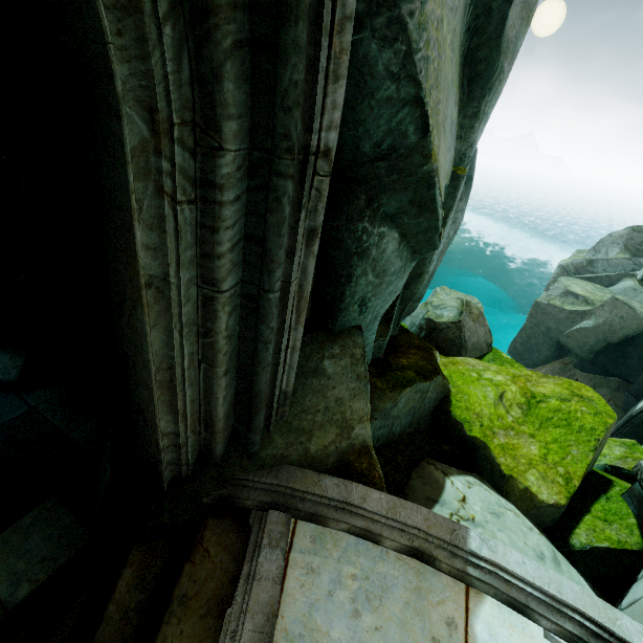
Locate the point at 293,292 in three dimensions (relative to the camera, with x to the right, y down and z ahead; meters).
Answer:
(-0.23, -0.23, 2.71)

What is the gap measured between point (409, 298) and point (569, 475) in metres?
3.55

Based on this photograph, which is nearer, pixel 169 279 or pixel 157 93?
pixel 157 93

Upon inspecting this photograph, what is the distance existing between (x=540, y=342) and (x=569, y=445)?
11.6 metres

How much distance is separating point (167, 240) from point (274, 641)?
9.84 feet

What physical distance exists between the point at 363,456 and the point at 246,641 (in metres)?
2.01

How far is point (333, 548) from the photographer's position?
314 cm

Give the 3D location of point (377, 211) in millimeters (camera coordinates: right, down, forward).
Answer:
(479, -945, 2878)

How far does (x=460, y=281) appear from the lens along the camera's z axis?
34.2 m

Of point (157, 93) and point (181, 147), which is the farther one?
point (181, 147)

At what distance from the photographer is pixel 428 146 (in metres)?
2.43

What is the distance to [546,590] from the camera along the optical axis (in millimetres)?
2985

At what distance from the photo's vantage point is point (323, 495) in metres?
3.38

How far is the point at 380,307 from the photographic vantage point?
3.99 metres

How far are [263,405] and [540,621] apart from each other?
306 centimetres

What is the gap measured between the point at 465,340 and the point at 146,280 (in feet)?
23.6

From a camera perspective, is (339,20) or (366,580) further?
(366,580)

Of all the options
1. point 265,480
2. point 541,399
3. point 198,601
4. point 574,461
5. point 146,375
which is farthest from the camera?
point 541,399

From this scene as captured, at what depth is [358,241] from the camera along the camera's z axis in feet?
9.62

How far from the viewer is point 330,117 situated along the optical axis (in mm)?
2075

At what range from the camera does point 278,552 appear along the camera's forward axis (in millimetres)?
2992

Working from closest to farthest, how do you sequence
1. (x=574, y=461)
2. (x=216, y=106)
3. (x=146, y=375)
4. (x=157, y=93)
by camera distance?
(x=157, y=93)
(x=216, y=106)
(x=146, y=375)
(x=574, y=461)

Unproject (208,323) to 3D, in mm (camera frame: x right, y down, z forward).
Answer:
(-832, 13, 2472)
